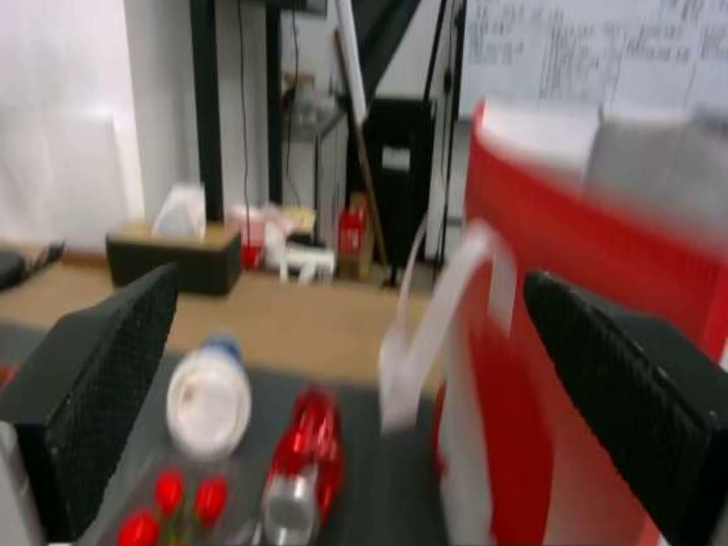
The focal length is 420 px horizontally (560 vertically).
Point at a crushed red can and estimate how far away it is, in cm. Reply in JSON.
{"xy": [305, 479], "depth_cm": 39.1}
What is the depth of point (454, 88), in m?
2.325
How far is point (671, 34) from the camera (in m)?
2.048
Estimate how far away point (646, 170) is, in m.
0.380
